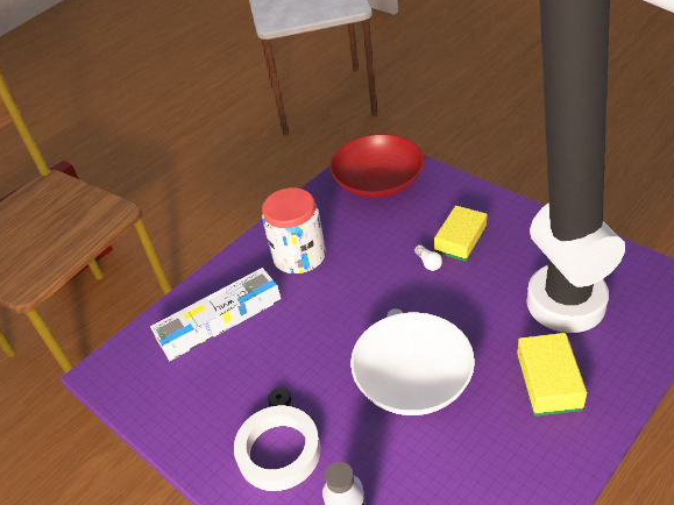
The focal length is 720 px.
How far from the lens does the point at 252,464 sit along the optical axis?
88.7cm

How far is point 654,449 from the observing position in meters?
1.81

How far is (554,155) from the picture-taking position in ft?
2.68

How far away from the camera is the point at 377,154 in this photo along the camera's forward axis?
4.320 ft

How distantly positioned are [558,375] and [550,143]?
0.30 metres

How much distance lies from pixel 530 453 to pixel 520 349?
0.14 metres

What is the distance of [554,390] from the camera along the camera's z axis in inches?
35.07

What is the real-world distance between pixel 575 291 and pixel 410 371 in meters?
0.25

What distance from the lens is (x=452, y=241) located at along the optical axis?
111.0 cm

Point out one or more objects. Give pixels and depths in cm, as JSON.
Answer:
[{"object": "bowl", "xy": [377, 165], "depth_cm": 130.9}, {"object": "sponge", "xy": [551, 375], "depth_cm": 90.7}]

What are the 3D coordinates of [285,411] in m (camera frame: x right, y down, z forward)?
(-0.066, 0.207, 0.936)

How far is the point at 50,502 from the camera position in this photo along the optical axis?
1.92 meters

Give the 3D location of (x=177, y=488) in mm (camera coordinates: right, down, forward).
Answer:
(-203, 301, 917)

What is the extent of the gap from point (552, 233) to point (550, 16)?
1.052 feet

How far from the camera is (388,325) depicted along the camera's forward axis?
998 millimetres
